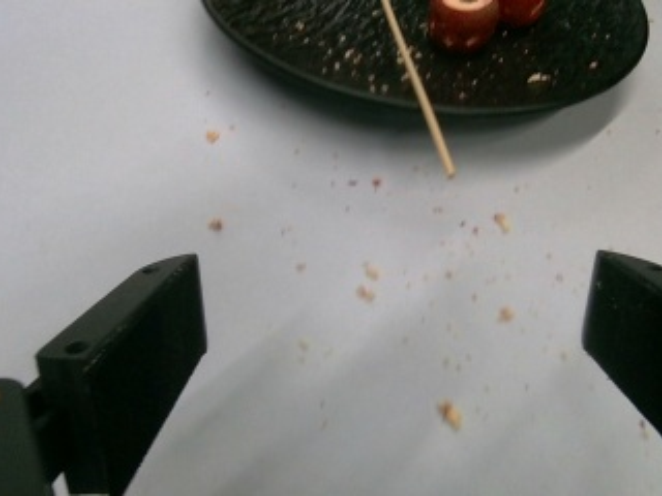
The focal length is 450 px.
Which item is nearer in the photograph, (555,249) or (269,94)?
(555,249)

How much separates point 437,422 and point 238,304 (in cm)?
6.4

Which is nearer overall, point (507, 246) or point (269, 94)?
point (507, 246)

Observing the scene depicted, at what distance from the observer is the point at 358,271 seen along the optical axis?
0.141 meters

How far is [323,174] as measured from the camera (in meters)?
0.164

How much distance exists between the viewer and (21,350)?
12.2 cm

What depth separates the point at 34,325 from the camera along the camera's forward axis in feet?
0.415

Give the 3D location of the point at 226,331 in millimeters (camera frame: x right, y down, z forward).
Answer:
(-29, 24, 128)

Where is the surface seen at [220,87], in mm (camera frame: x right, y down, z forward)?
(-46, -67, 190)

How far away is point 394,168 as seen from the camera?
6.60 inches

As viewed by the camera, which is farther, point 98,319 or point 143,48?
point 143,48

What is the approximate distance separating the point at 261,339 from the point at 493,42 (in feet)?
0.558

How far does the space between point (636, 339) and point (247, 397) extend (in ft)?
0.294

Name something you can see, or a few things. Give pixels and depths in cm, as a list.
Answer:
- skewer [416, 85]: 16.6 cm

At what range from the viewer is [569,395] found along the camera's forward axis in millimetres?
121

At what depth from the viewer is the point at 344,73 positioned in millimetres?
169

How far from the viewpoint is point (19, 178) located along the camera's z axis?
15.6 centimetres
